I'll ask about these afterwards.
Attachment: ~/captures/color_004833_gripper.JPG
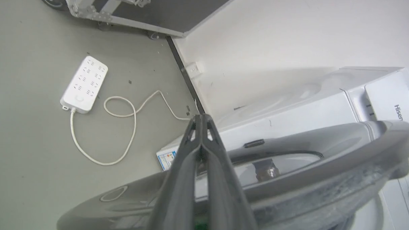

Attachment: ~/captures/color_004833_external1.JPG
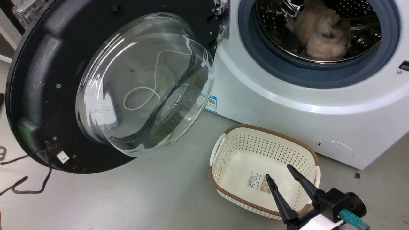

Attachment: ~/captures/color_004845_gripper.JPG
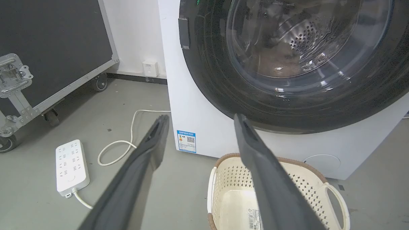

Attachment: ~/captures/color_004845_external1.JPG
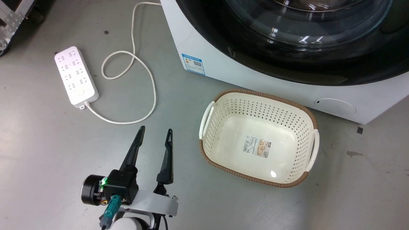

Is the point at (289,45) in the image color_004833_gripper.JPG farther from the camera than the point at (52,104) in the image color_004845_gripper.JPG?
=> yes
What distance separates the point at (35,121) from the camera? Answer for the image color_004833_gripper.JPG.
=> 479 millimeters
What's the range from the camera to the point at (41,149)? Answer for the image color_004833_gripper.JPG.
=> 470 millimeters
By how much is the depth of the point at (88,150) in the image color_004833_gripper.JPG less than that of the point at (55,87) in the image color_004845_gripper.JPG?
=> 165 millimeters
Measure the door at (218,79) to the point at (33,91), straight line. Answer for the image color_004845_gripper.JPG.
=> 784 millimeters
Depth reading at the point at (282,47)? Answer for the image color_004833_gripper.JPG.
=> 912 millimeters
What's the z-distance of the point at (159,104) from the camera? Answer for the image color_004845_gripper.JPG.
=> 976 millimeters
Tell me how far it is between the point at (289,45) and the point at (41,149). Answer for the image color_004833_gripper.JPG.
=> 1164 millimeters
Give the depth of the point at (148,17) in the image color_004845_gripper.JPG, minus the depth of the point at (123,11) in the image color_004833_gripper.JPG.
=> 278 millimeters
